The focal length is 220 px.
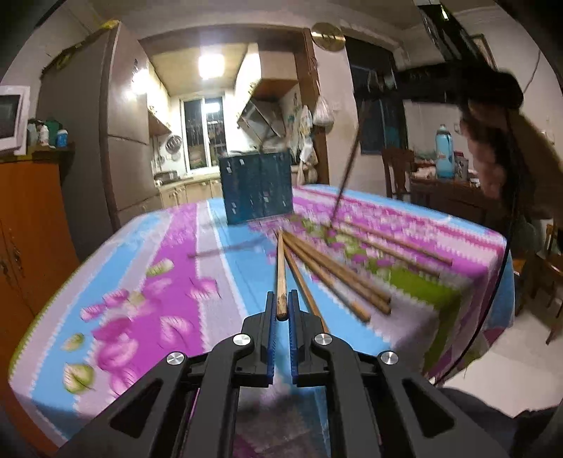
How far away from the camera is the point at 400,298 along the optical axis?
0.547 ft

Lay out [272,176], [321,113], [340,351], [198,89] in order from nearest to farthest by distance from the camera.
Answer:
[340,351]
[272,176]
[321,113]
[198,89]

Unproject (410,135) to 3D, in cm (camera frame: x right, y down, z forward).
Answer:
(148.2, -119.4, 194.7)

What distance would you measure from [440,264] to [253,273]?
22.4 cm

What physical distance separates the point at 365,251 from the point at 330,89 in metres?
1.78

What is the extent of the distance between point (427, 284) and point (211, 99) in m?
4.10

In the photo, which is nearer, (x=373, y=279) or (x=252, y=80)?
(x=373, y=279)

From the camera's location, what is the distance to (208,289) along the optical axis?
214 mm

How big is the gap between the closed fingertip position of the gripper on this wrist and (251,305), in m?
0.06

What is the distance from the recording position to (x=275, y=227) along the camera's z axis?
390 millimetres

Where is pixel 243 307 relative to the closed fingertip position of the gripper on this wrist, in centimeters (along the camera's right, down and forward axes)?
(-3.2, 2.4, 5.2)

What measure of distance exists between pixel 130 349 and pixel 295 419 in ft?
0.45

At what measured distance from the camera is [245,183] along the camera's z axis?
1.323ft

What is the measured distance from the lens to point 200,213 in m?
0.58

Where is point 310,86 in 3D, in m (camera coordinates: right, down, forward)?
(0.247, -1.279, 1.475)

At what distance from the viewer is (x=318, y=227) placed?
0.37m

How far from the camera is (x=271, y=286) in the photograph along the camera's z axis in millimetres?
211

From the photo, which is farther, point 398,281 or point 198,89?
point 198,89

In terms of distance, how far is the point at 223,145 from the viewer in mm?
3477

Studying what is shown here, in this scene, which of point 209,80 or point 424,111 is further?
point 209,80

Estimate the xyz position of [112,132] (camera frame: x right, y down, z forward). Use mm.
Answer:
(-743, -474, 649)

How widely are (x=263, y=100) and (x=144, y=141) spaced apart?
162.5 centimetres

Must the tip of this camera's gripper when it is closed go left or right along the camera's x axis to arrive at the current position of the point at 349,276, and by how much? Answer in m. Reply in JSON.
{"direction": "right", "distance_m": 0.070}

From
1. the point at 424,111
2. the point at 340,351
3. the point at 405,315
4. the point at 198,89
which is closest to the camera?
the point at 340,351

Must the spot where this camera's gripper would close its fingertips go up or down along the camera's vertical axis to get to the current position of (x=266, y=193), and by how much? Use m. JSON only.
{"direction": "up", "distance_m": 0.127}

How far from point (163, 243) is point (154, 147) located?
3.49 metres

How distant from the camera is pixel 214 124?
3306 millimetres
